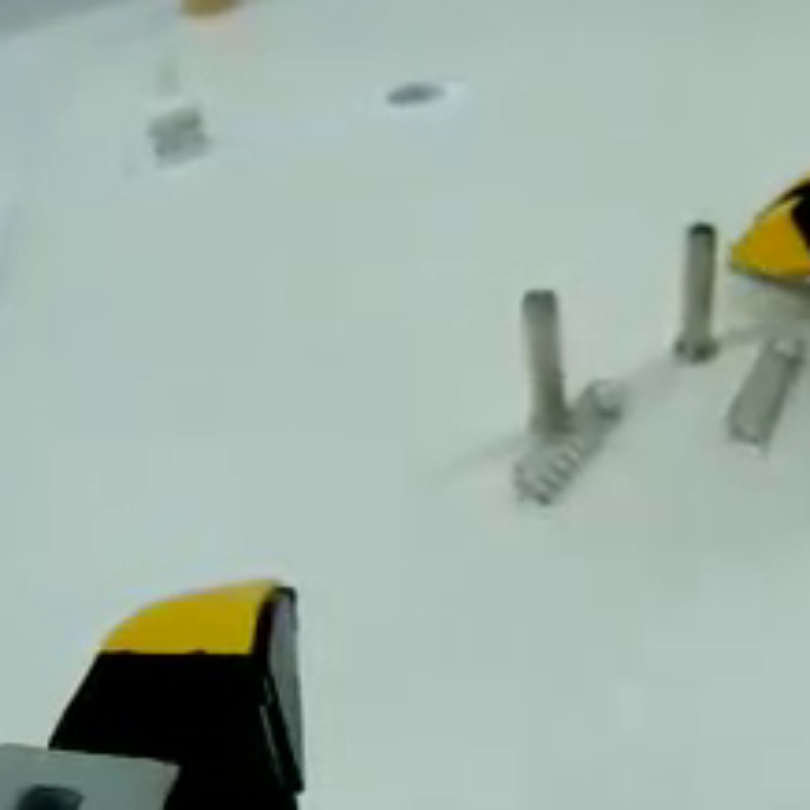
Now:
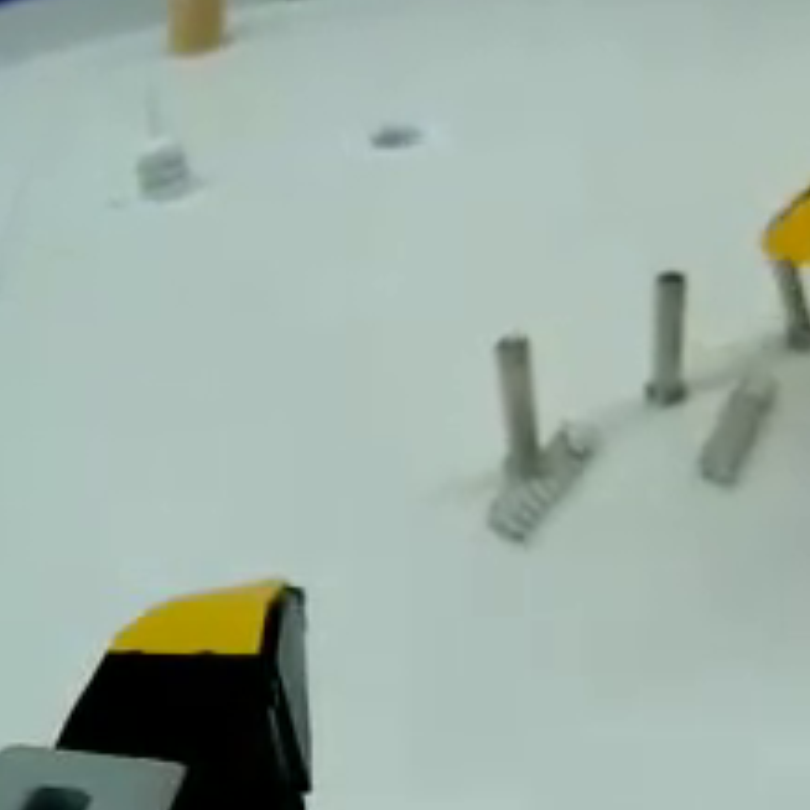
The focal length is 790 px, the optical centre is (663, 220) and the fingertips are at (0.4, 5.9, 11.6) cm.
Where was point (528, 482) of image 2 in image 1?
[555, 441]
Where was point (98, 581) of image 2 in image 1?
[105, 559]
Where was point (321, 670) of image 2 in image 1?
[319, 662]
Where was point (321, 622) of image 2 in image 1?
[313, 618]
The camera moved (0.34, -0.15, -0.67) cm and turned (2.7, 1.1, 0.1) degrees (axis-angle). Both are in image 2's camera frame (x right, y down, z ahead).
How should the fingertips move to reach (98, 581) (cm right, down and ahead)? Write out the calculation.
Same point in image 1: (105, 559)
Lens distortion: too large to triangulate
Depth by eye ≈ 20.8 cm
Right of the camera ≈ -20.3 cm
Down from the camera ≈ 13.0 cm
Offset = (right, down, depth) − fingertips = (-20.3, 13.0, 20.8) − (0.4, 5.9, 11.6) = (-20.7, 7.1, 9.2) cm
Would closing now pinch that exact spot? no
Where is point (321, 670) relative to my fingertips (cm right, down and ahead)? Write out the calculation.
Same point in image 1: (319, 662)
Lens distortion: too large to triangulate
Depth by eye ≈ 19.9 cm
Right of the camera ≈ -10.6 cm
Down from the camera ≈ 13.9 cm
Offset = (right, down, depth) − fingertips = (-10.6, 13.9, 19.9) − (0.4, 5.9, 11.6) = (-11.0, 8.0, 8.3) cm
Would closing now pinch that exact spot? no
